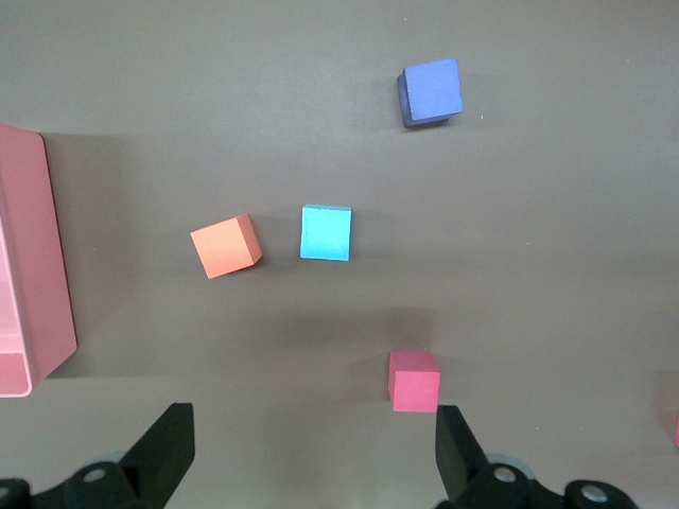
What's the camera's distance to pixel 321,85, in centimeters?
51.2 centimeters
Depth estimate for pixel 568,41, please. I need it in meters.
0.503 meters
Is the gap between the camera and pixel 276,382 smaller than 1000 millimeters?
yes
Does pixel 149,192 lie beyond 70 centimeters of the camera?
no
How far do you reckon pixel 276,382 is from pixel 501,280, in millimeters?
351 millimeters
